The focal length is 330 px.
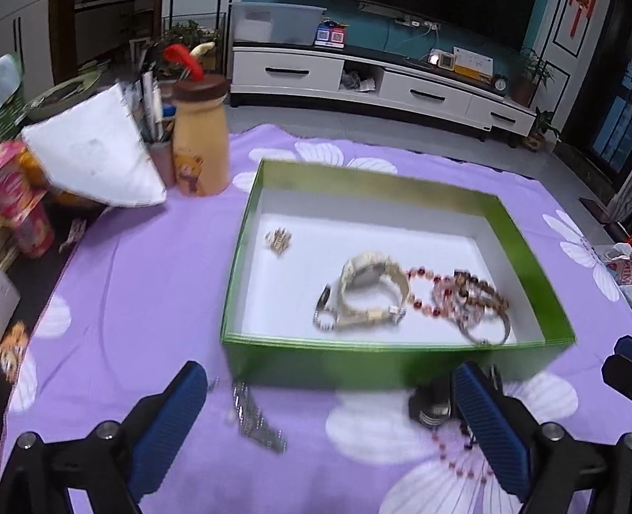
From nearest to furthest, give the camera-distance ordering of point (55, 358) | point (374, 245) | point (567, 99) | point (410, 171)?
point (55, 358), point (374, 245), point (410, 171), point (567, 99)

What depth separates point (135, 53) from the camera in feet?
8.611

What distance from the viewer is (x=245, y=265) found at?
0.871ft

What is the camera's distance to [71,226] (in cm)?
31.4

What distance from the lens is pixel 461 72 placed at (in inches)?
71.01

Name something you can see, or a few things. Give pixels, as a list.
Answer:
- metal bangle (485, 327)

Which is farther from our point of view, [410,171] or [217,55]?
[217,55]

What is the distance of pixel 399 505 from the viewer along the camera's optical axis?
0.172 meters

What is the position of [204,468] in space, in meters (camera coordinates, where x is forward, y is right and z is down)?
(0.177, -0.078, 0.142)

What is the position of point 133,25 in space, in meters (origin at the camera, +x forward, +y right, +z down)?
(2.451, -2.013, -2.559)

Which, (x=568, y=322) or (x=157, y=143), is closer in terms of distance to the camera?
(x=568, y=322)

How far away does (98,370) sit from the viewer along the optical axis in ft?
0.685

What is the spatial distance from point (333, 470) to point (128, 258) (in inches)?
10.72

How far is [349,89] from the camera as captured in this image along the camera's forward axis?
5.607ft

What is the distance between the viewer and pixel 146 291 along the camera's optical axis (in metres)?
0.271

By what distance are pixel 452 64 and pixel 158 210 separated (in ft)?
7.138

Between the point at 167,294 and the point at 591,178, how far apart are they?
299.6 centimetres

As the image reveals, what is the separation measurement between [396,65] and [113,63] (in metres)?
2.943
